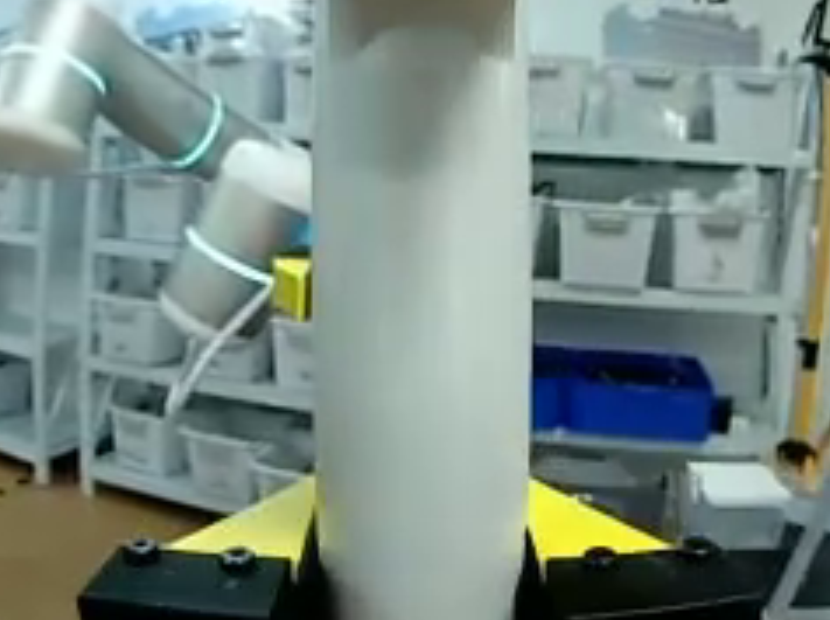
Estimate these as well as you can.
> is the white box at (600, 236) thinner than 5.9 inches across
No
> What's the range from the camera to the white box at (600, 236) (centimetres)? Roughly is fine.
The camera is separated from the white box at (600, 236) by 199 centimetres.
